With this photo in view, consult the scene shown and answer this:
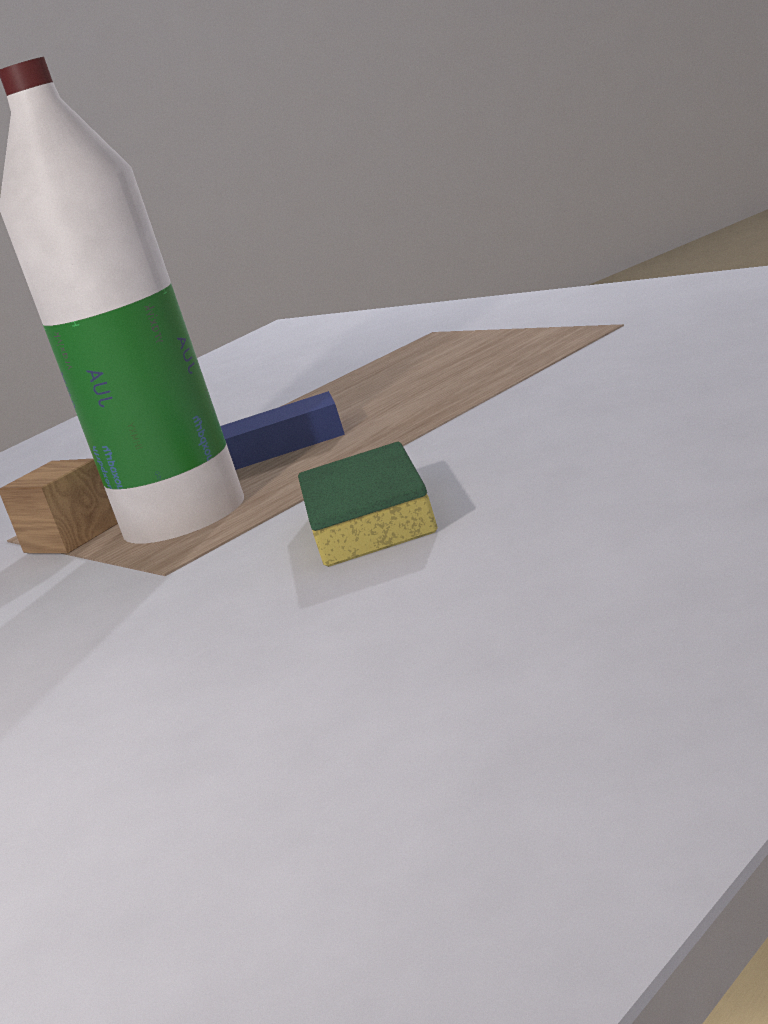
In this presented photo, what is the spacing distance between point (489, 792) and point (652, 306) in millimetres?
703

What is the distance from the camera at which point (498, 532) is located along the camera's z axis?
0.753m

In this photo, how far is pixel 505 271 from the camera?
4.211 meters

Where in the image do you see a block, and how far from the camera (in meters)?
(58, 506), 0.940 meters

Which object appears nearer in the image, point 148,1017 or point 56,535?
point 148,1017

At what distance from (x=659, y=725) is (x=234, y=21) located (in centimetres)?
349.9

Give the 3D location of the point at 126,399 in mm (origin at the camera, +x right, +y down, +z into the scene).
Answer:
(-165, -72, 879)

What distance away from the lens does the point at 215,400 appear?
1.276m

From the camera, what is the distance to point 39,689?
0.733m

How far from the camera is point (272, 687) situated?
65.0 cm

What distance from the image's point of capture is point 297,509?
89.6 cm

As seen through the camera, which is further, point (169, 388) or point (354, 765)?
point (169, 388)

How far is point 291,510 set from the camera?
0.897 meters

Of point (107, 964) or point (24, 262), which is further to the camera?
point (24, 262)

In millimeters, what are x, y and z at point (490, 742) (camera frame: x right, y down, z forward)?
(42, 91, 543)

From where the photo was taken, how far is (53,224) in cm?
84.2

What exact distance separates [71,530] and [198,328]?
2.888 meters

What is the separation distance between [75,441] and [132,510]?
0.400m
